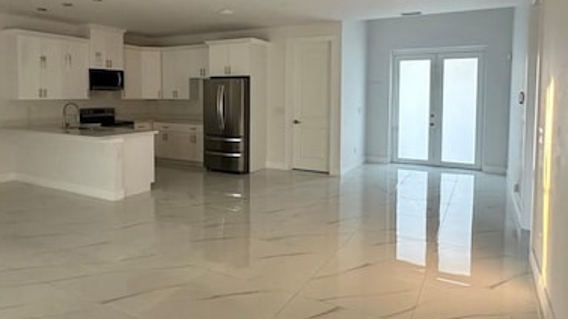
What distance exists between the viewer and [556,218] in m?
2.62

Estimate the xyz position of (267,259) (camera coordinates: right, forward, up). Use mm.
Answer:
(-149, 3651, -842)

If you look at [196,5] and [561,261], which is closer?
[561,261]

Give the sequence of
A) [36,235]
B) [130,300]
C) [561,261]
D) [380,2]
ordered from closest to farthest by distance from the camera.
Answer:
[561,261], [130,300], [36,235], [380,2]

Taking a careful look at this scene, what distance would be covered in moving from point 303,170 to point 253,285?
14.8ft

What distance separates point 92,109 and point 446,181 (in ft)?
20.7

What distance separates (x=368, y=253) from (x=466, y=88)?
5.33 metres

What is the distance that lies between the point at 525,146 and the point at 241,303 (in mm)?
3575

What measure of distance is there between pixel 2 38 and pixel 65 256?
432 centimetres

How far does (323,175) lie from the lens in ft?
23.8

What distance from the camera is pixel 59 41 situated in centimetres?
642

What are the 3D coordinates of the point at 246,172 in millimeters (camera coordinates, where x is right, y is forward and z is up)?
(-678, 7360, -201)

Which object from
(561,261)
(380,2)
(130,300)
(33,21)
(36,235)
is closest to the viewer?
(561,261)

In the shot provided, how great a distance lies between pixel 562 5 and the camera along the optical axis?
2.47 meters

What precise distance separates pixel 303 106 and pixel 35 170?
14.8 feet

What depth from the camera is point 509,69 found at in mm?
7372

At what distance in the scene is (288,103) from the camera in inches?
299

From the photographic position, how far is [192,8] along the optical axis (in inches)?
220

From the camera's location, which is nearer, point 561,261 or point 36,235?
point 561,261

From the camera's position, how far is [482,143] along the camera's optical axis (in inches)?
305

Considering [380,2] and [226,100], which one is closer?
[380,2]

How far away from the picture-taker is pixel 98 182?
18.2 ft

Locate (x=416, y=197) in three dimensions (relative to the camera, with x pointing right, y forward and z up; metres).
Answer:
(1.83, 5.87, -0.51)
